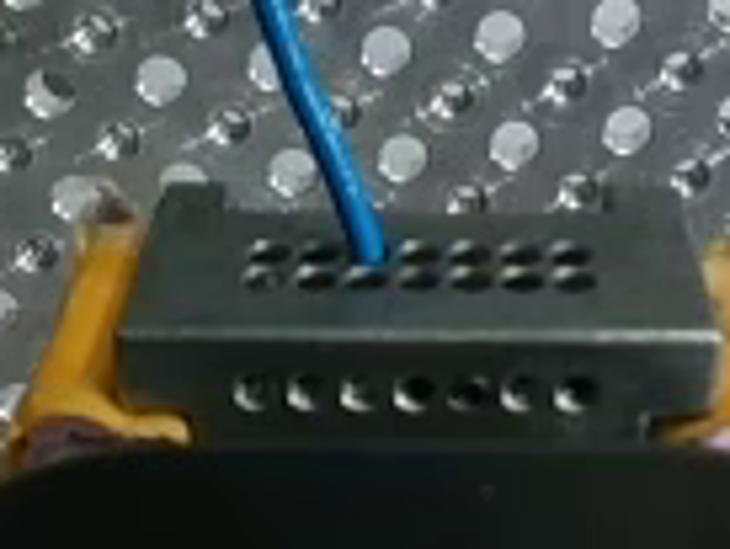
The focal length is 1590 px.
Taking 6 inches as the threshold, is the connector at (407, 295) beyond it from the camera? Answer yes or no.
no
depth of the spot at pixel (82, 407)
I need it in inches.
5 inches
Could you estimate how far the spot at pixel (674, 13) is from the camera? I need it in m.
0.27 meters
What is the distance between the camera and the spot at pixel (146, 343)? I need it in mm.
117 millimeters
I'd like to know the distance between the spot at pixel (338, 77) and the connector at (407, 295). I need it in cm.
16 centimeters
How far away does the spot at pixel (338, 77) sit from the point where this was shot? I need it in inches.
11 inches
